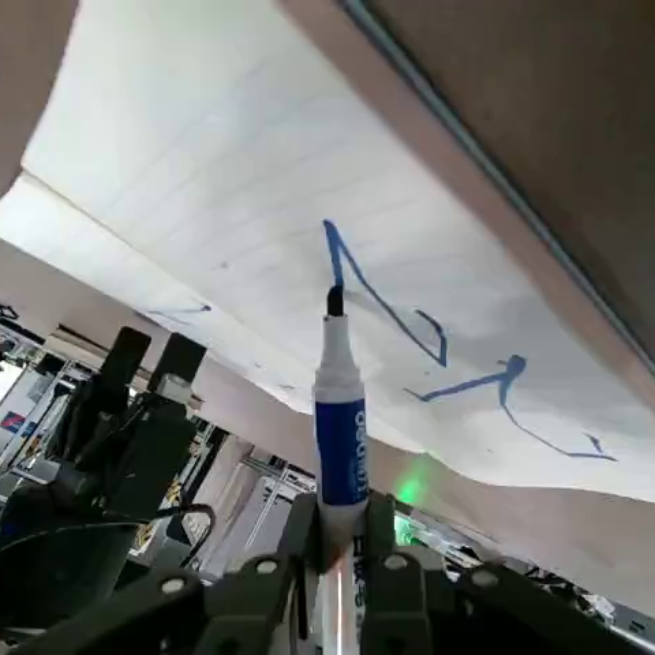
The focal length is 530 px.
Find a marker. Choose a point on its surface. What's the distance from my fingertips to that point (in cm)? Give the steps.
Where the fingertips would meet: pixel (348, 515), depth: about 15.6 cm
Marker: pixel (340, 405), depth: about 13.2 cm
Forward = object depth - fingertip depth = 13.2 - 15.6 = -2.4 cm
Right of the fingertips: about -0.1 cm
Down from the fingertips: about -3.6 cm
Total distance = sqrt(forward^2 + right^2 + down^2) = sqrt((-2.4)^2 + (-0.1)^2 + (-3.6)^2) = 4.3 cm
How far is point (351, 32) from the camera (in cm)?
7.1
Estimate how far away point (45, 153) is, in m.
0.141
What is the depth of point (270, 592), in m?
0.100
